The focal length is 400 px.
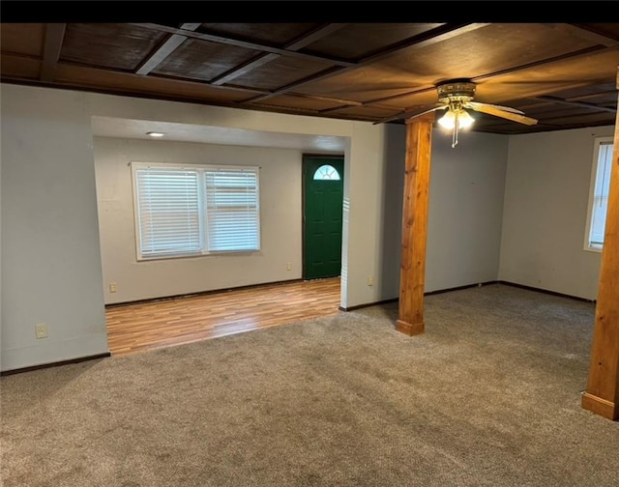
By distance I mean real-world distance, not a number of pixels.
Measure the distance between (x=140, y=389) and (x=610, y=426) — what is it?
10.6 feet

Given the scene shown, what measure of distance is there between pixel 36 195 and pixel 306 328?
8.99ft

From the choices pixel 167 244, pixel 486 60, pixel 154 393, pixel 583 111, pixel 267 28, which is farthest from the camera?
pixel 167 244

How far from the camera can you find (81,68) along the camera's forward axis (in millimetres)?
2641

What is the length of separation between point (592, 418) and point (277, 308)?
11.4 ft

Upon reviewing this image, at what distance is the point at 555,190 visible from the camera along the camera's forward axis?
564 centimetres

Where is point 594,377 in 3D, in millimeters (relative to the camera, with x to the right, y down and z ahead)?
(1936, 911, 2736)

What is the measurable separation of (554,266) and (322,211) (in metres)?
3.58

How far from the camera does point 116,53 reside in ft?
7.75

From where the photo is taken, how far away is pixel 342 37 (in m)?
2.04

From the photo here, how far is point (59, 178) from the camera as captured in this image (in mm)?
3225

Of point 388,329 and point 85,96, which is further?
point 388,329

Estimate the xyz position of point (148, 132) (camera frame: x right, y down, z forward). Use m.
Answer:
(-1.78, -1.23, 4.45)

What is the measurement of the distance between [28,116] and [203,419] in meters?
2.61

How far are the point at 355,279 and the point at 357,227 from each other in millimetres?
646

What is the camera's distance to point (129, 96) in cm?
343

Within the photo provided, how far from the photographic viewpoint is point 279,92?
10.8ft

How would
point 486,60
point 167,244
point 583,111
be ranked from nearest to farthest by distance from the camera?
1. point 486,60
2. point 583,111
3. point 167,244

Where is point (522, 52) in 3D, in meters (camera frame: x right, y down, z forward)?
(1.18, -1.06, 2.24)

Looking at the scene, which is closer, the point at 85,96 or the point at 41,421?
the point at 41,421

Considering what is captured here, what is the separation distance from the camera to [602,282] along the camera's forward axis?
2.62m

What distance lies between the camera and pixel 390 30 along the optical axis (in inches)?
76.0

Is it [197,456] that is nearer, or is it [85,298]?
[197,456]
